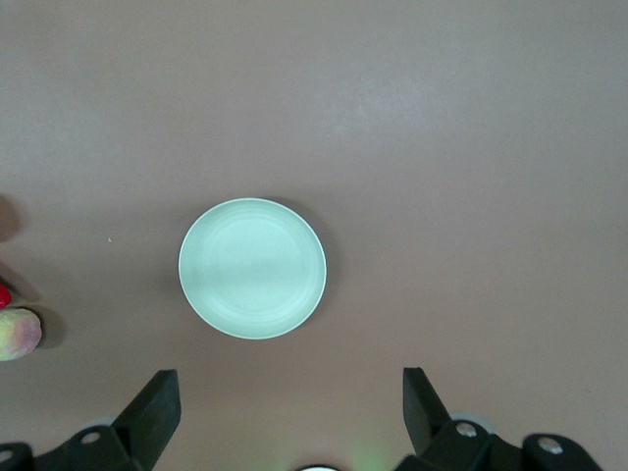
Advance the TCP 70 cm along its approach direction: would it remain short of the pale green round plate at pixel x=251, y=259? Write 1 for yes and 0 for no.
0

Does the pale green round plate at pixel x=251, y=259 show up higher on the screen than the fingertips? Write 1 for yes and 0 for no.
1.

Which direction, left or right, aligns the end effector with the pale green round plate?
Left.

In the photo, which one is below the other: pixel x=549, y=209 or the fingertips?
The fingertips.

